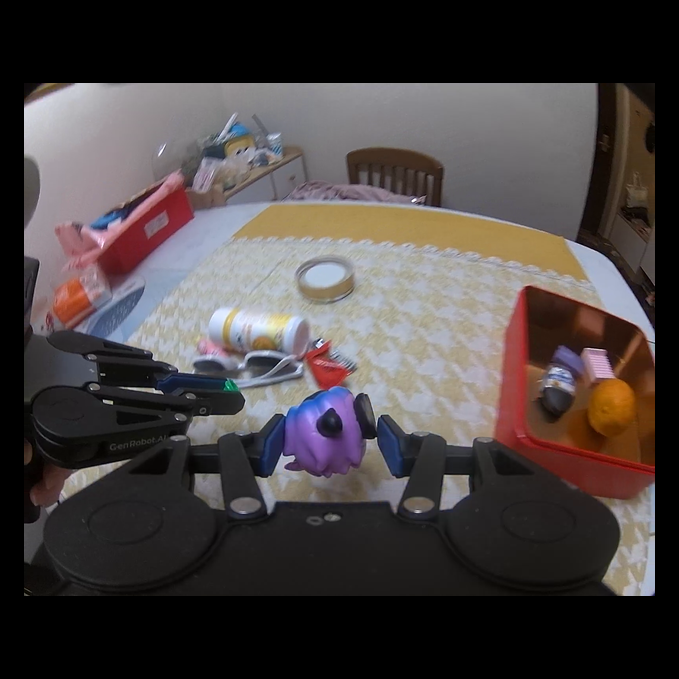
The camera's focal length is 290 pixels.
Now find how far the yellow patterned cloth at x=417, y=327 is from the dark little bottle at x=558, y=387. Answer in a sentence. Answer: The segment joining the dark little bottle at x=558, y=387 and the yellow patterned cloth at x=417, y=327 has a length of 16.6 centimetres.
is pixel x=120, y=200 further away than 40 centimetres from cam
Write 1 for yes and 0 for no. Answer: 1
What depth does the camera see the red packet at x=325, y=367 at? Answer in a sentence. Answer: The red packet at x=325, y=367 is at a depth of 27.0 centimetres.
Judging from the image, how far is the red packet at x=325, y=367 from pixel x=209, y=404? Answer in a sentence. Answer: distance from the red packet at x=325, y=367 to pixel x=209, y=404 is roughly 11.9 centimetres
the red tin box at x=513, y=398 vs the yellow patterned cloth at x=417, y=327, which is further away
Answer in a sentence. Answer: Comparing the yellow patterned cloth at x=417, y=327 and the red tin box at x=513, y=398, the more distant object is the yellow patterned cloth.
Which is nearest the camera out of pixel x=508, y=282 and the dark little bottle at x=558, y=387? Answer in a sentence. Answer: Between pixel x=508, y=282 and the dark little bottle at x=558, y=387, the one more in the foreground is the dark little bottle at x=558, y=387.
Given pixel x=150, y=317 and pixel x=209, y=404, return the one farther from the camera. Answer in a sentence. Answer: Between pixel x=150, y=317 and pixel x=209, y=404, the object deeper in the scene is pixel x=150, y=317.
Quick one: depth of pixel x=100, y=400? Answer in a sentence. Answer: The camera depth at pixel x=100, y=400 is 11.8 centimetres.
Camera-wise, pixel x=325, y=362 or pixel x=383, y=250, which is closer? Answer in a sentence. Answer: Checking pixel x=325, y=362 against pixel x=383, y=250, the one with less depth is pixel x=325, y=362.
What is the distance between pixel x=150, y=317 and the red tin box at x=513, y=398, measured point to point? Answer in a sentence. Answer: Measured in 3D, the distance from pixel x=150, y=317 to the red tin box at x=513, y=398 is 48.6 centimetres.
